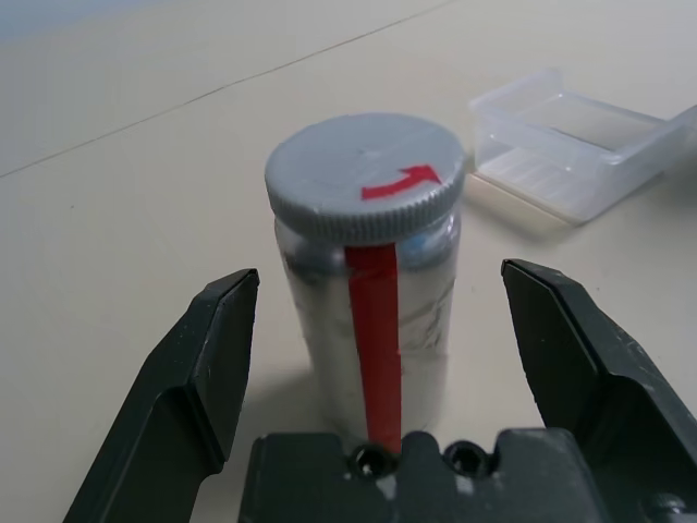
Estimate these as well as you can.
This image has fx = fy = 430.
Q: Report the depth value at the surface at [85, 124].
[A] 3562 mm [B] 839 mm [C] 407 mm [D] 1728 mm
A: [C]
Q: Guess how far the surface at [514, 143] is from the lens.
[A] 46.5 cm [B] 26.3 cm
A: [B]
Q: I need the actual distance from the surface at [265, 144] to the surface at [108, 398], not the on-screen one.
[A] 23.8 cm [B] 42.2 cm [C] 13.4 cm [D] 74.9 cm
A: [A]
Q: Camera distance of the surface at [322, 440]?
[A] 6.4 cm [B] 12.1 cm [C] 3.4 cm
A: [A]
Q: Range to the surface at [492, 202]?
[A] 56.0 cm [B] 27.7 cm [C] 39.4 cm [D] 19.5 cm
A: [B]
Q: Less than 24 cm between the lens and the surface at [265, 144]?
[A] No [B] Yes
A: [A]
